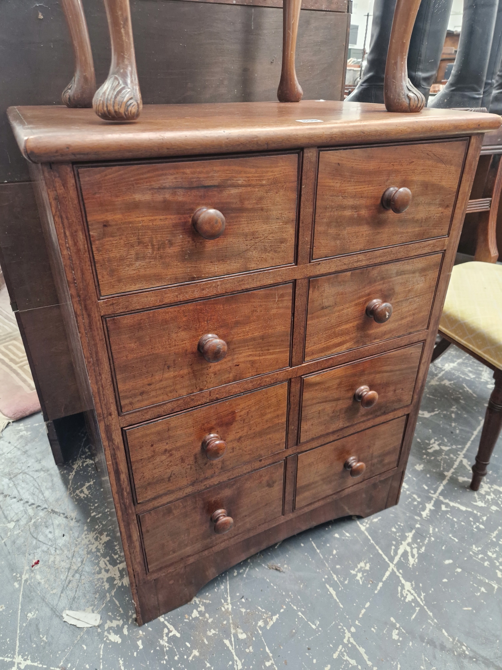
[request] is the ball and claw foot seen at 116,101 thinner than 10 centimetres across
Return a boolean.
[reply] true
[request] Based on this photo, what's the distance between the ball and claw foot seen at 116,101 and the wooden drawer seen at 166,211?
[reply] 15.2 centimetres
